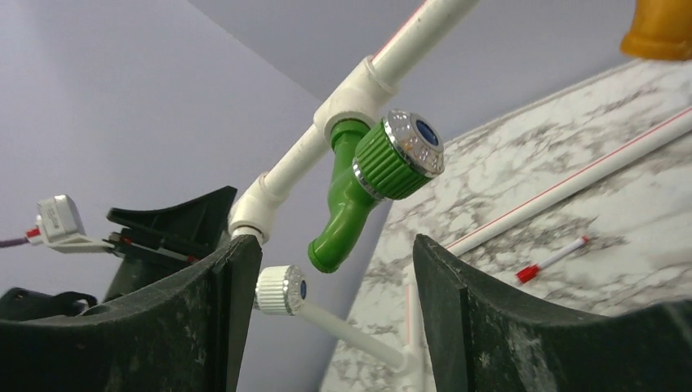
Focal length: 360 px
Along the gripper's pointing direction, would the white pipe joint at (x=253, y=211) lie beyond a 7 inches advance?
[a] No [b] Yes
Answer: a
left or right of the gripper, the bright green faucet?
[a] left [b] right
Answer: b
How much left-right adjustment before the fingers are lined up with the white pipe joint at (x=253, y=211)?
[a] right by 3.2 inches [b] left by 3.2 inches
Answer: b
